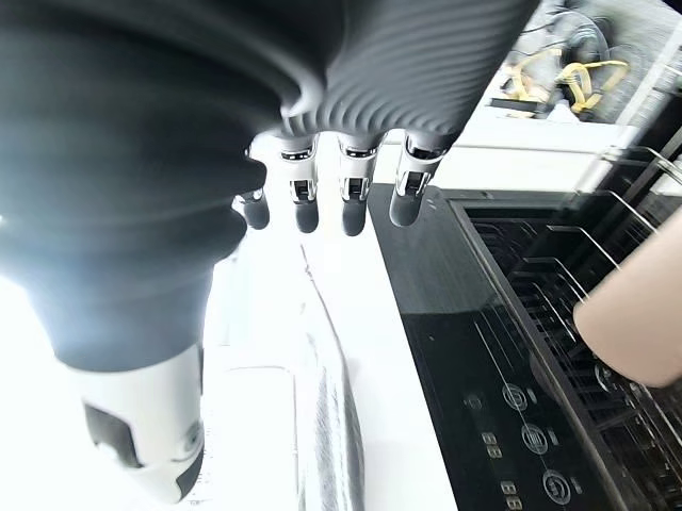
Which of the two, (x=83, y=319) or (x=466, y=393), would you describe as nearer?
(x=83, y=319)

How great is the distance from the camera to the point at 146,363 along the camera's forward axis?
0.199 ft

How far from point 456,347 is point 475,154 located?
11.55 inches

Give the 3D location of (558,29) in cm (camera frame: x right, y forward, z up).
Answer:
(64.4, 91.8, 67.3)

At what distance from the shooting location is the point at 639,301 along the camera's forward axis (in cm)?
23.1

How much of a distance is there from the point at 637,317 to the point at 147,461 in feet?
0.99

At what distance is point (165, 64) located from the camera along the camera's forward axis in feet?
0.13

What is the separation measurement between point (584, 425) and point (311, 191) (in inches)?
9.59

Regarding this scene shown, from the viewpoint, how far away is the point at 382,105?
2.79 inches

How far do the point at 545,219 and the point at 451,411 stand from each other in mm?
274

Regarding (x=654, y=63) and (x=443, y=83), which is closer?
(x=443, y=83)

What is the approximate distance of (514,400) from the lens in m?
0.23

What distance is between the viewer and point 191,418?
0.07m

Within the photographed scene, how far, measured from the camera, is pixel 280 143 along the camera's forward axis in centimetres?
12.9

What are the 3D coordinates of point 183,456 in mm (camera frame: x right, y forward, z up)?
(-30, 72, -39)

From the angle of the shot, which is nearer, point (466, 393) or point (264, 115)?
point (264, 115)

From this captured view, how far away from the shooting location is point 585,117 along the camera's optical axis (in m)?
0.85

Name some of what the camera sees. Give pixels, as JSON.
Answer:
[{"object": "cup", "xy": [639, 325]}]
